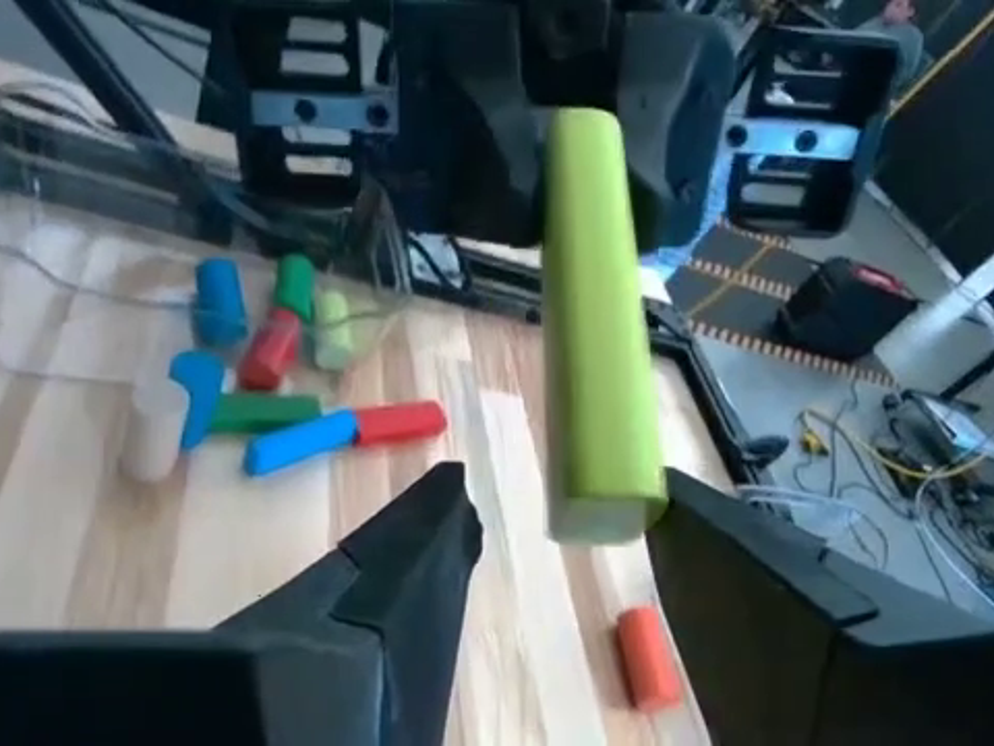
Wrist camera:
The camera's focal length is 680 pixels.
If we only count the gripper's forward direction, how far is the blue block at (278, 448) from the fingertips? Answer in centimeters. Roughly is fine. 29
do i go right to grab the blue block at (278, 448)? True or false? False
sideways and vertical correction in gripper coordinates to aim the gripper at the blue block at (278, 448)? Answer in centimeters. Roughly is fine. 15 left; 14 down
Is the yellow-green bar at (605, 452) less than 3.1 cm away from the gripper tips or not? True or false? True
